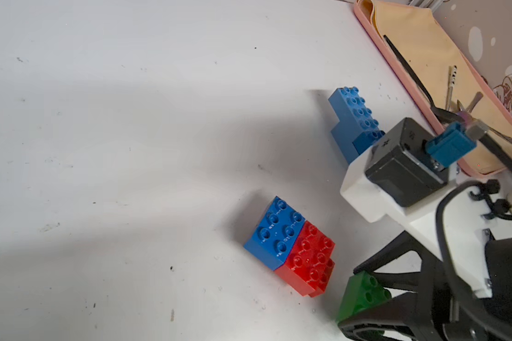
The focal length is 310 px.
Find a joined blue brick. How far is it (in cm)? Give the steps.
Pixel: (271, 242)
Edges: (260, 260), (292, 208)
Apparent size = √((292 − 260)² + (260 − 208)²) = 61 px
Physical size ≈ 5.0 cm
Distance = focal length × physical size / apparent size = 310 × 5.0 / 61 = 25.4 cm
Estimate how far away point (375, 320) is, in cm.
22.2
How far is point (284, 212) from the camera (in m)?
0.27
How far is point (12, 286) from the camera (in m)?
0.20
